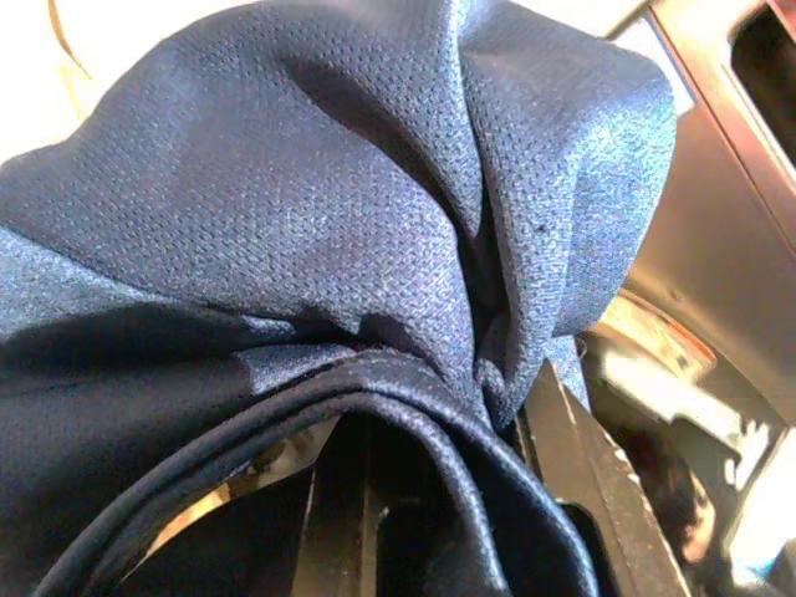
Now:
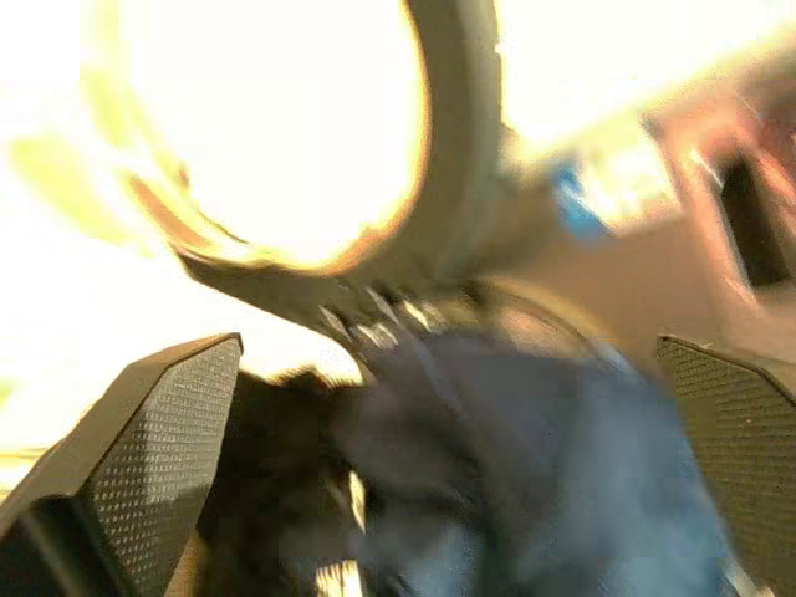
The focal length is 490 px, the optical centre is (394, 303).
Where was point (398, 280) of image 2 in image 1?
hidden
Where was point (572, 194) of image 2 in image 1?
hidden
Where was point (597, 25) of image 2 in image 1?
out of view
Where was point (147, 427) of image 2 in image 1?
on the gripper
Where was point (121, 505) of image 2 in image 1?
on the gripper
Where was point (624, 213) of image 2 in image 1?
hidden
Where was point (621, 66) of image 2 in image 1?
out of view
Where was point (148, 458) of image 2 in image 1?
on the gripper
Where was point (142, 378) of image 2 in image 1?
on the gripper
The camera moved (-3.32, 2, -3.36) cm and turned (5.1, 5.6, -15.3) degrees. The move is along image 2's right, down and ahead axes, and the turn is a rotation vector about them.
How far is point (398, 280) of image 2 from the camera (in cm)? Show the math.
Same point in image 1: hidden, so can't triangulate
Depth ~ 38.8 cm
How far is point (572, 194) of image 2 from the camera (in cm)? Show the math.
Same point in image 1: hidden, so can't triangulate
Depth ~ 34.7 cm
